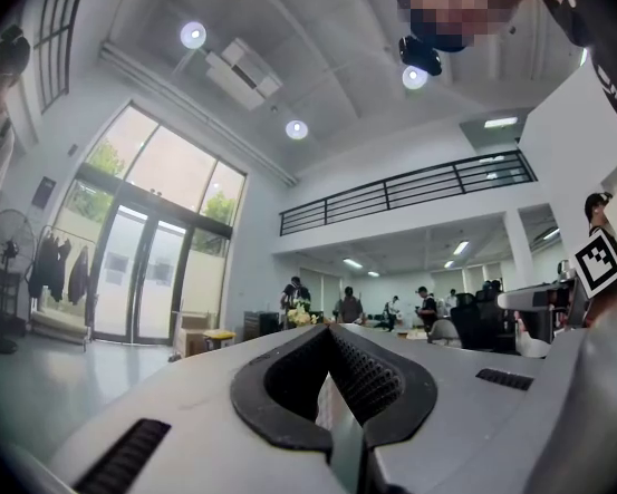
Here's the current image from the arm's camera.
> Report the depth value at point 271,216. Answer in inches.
185.6 inches.
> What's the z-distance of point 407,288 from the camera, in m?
6.389 metres.
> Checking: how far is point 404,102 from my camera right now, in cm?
325.4 centimetres.
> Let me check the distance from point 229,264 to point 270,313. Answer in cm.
141.7 centimetres.
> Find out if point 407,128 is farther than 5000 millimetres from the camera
No.
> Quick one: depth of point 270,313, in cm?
322.8 centimetres.
